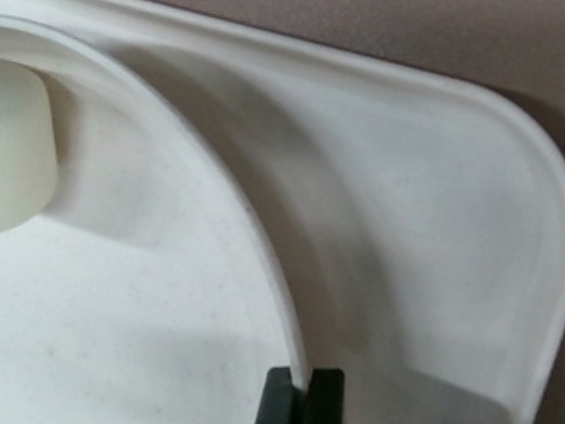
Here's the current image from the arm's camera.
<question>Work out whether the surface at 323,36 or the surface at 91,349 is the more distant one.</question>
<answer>The surface at 91,349.</answer>
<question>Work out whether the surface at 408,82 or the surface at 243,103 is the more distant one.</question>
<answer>The surface at 243,103.</answer>
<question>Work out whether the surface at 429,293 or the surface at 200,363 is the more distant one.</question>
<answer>The surface at 200,363.</answer>
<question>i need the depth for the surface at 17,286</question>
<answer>8.9 inches.</answer>
